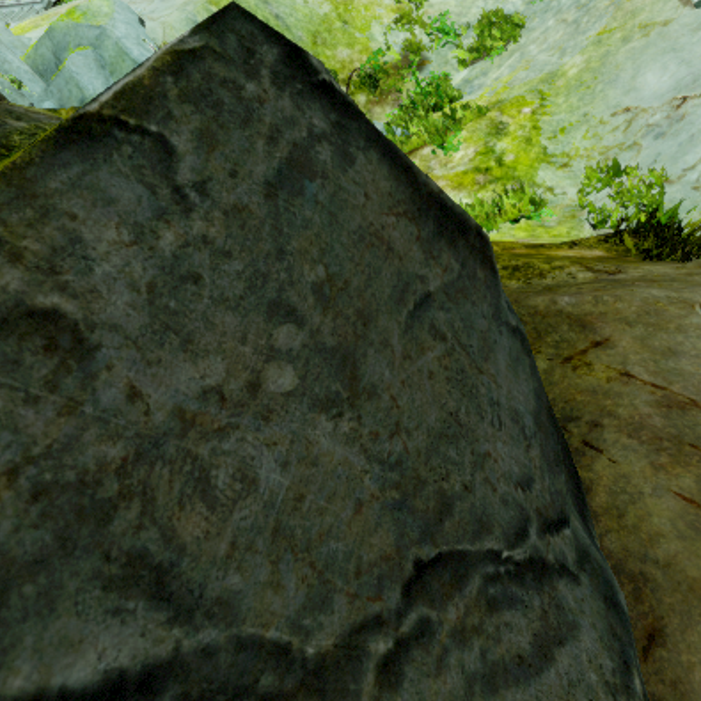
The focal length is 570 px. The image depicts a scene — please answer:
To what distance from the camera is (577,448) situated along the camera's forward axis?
2.45m

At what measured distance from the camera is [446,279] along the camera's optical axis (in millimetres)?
1553

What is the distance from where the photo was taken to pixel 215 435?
993 millimetres

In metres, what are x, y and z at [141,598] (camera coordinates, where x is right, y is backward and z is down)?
(-0.32, -0.87, 0.37)

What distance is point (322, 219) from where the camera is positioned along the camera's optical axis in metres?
1.24

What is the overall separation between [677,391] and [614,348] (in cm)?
31

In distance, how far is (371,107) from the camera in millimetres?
11893

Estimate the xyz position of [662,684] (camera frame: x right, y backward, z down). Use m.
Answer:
(1.03, -2.04, 1.10)

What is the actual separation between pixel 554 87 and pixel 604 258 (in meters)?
5.07

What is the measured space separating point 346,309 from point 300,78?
544 millimetres

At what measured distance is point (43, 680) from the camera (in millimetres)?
774

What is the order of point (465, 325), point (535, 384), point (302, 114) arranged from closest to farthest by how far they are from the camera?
point (302, 114) → point (465, 325) → point (535, 384)

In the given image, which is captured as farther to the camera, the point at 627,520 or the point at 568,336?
the point at 568,336

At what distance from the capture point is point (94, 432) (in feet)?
2.83

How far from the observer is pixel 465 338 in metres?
1.56

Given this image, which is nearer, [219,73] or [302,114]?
[219,73]

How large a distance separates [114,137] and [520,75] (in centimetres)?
985

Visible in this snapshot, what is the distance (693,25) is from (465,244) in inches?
305

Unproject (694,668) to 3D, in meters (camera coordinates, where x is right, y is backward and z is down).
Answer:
(1.13, -2.02, 1.03)

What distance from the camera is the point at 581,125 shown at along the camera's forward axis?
770cm

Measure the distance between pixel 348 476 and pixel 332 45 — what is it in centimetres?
1299

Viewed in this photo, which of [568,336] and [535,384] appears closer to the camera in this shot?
[535,384]

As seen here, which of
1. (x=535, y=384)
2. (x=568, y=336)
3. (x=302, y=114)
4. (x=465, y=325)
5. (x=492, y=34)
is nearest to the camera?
(x=302, y=114)
